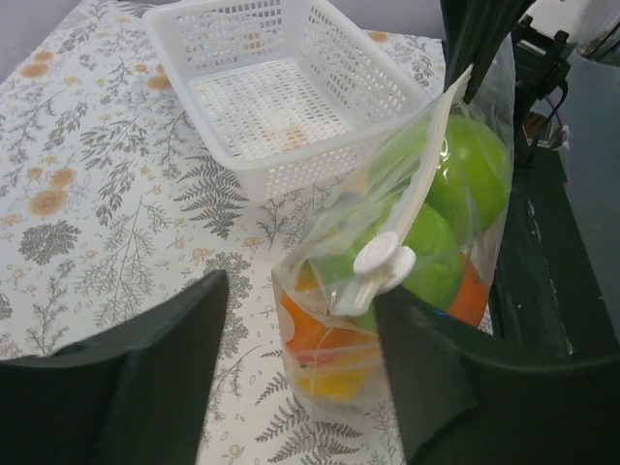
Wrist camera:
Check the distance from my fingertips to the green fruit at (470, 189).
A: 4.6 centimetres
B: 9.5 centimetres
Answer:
B
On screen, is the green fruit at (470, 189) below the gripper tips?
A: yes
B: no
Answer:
B
